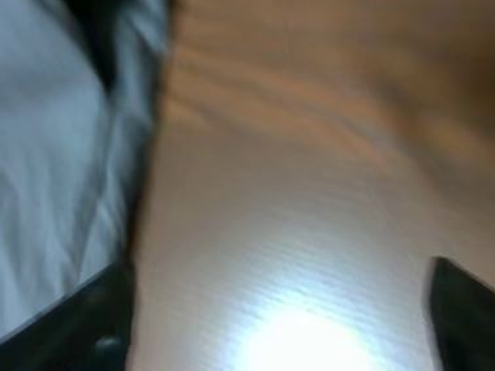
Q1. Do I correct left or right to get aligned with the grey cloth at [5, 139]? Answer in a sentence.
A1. To center on the grey cloth at [5, 139], the arm must translate left.

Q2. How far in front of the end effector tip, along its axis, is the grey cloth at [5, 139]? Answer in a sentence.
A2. Looking down the gripper's axis, the fingertips are behind the grey cloth at [5, 139] by 6.8 inches.

